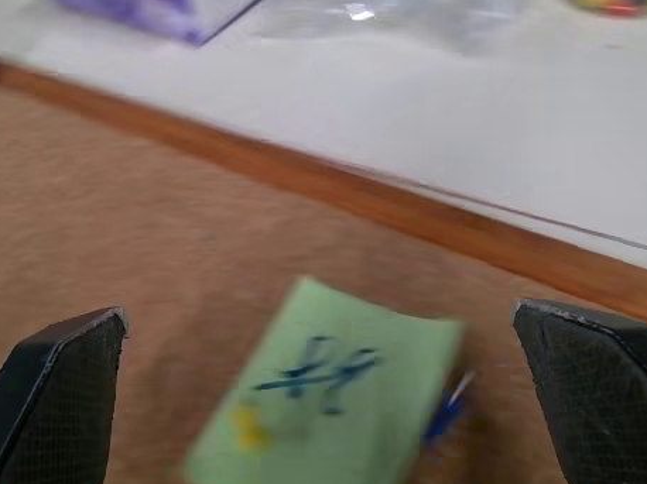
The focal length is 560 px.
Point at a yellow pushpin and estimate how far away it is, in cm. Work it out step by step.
Pixel: (253, 436)
Endpoints: (247, 405), (255, 448)
Size in the image = sqrt((255 - 247)^2 + (448 - 405)^2) = 44 px
Real size ≈ 1.2 cm
Depth = focal length * real size / size in the image = 560 * 1.2 / 44 = 15.3 cm
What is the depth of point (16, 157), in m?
0.246
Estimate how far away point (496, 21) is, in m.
0.285
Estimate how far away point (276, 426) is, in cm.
14.8
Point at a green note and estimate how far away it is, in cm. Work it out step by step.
Pixel: (307, 450)
Endpoints: (241, 374), (415, 454)
Size in the image = sqrt((415 - 241)^2 + (454 - 374)^2) = 192 px
Real size ≈ 5.2 cm
Depth = focal length * real size / size in the image = 560 * 5.2 / 192 = 15.2 cm
